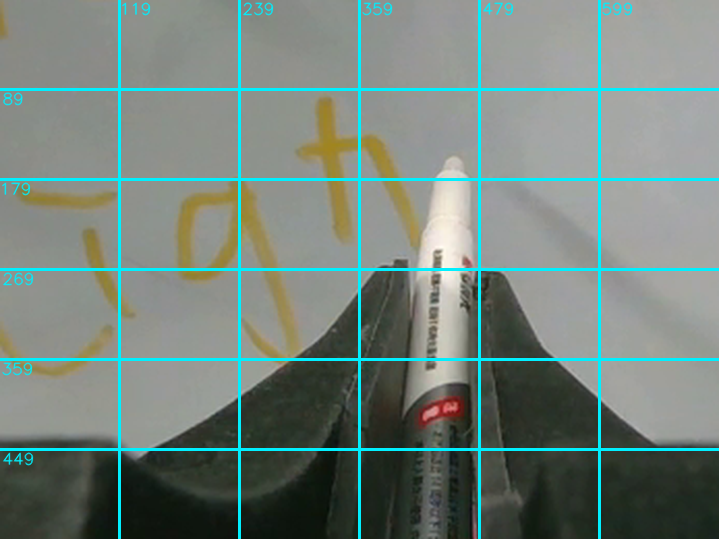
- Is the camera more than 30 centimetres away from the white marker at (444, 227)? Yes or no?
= no
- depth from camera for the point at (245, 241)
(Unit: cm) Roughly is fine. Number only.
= 23
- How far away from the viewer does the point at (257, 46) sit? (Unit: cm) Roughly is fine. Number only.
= 19
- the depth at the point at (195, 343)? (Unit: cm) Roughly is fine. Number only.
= 25
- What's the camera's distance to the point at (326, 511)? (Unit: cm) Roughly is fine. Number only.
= 7
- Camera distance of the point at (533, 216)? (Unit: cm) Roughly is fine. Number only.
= 22
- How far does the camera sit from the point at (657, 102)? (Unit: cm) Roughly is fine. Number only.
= 20
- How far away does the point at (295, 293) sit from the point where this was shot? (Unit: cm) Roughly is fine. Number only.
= 24
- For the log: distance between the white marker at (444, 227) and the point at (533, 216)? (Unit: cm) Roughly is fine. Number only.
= 6
